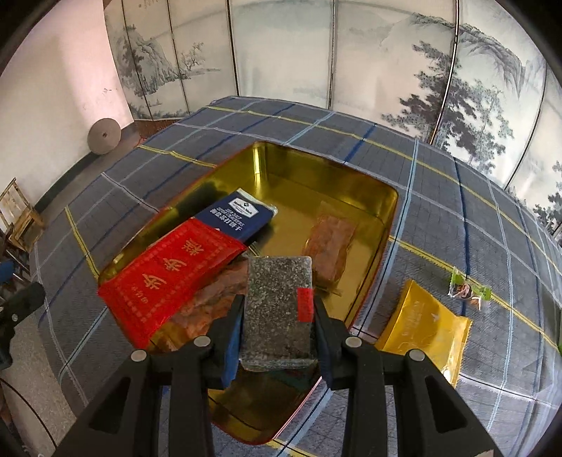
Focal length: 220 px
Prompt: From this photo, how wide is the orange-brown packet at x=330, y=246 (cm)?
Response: 3.7

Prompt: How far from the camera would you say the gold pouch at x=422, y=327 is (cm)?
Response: 13.7

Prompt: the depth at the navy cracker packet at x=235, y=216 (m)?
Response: 0.198

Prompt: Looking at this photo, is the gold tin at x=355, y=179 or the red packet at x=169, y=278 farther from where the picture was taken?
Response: gold tin

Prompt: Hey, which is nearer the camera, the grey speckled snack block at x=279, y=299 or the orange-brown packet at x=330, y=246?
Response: grey speckled snack block

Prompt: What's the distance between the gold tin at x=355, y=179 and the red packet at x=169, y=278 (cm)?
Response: 19.2

